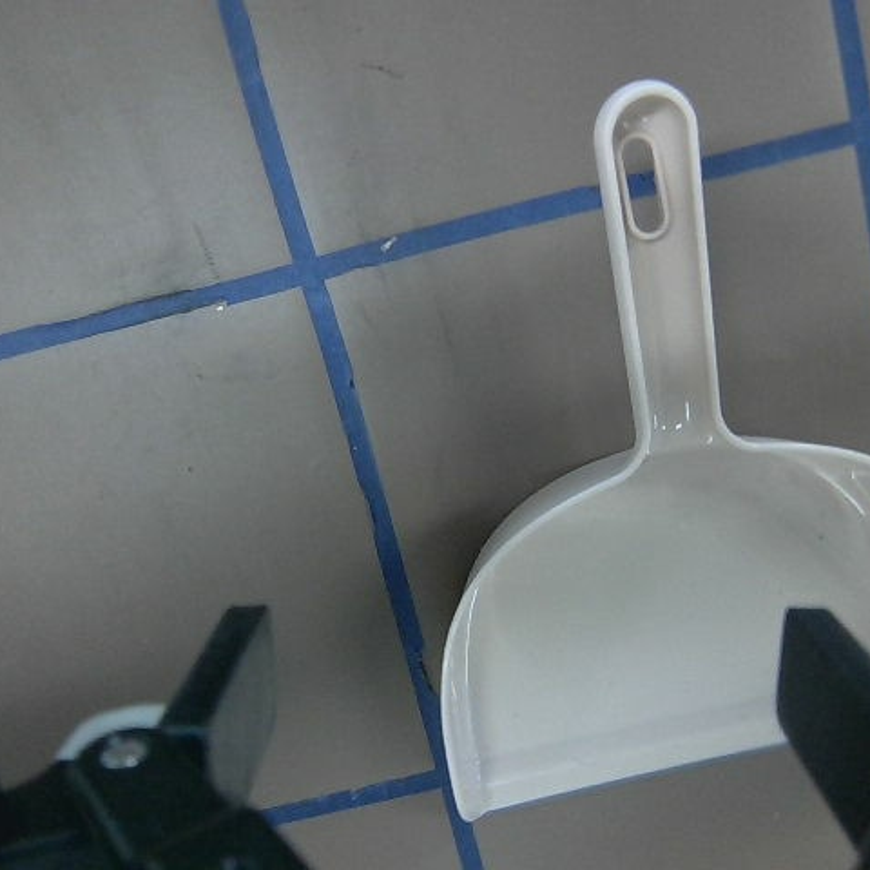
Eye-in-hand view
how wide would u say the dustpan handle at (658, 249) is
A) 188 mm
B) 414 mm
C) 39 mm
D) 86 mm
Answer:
C)
